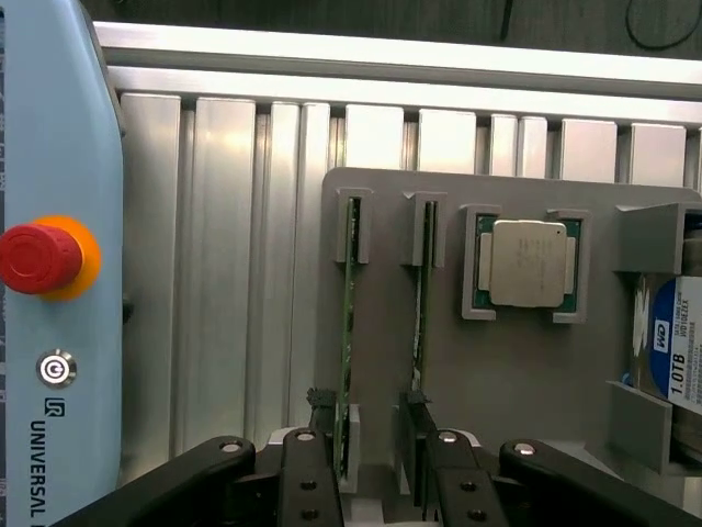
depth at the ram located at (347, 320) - 20.6 centimetres
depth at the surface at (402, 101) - 23.3 centimetres
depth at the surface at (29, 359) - 19.2 centimetres
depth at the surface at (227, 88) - 22.8 centimetres
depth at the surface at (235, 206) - 23.0 centimetres
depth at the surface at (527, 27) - 109.6 centimetres
